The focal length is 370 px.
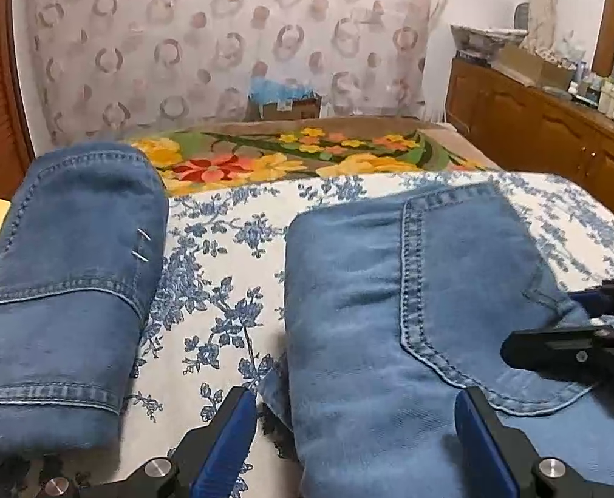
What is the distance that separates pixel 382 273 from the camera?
155 millimetres

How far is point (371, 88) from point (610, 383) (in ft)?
6.800

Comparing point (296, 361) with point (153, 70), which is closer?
point (296, 361)

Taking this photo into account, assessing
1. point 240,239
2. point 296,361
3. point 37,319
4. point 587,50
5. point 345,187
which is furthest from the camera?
point 587,50

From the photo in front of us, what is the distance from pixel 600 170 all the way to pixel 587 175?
0.073 m

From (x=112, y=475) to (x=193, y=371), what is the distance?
0.249ft

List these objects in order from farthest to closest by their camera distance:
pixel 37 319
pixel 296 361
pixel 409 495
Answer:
pixel 37 319 > pixel 296 361 > pixel 409 495

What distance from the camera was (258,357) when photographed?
0.676 feet

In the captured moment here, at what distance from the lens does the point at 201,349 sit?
211 millimetres

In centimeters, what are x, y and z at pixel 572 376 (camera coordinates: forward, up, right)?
(11.8, -4.9, 10.7)

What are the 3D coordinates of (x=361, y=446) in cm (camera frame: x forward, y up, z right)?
(10.5, -6.1, 1.6)

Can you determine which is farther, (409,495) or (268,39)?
(268,39)

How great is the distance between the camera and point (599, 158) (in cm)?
109.1

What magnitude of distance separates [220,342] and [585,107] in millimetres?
1802

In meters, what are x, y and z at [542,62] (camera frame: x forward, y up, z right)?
(1.323, 0.910, 1.022)

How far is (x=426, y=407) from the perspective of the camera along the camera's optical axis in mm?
112

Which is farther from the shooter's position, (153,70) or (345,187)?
(153,70)

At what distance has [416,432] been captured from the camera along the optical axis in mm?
105

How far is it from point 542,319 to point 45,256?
11.21 inches

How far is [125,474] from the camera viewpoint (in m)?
0.145

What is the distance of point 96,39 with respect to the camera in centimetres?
146.6

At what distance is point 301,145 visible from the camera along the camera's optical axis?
119.0 centimetres

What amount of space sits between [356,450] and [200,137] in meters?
1.294
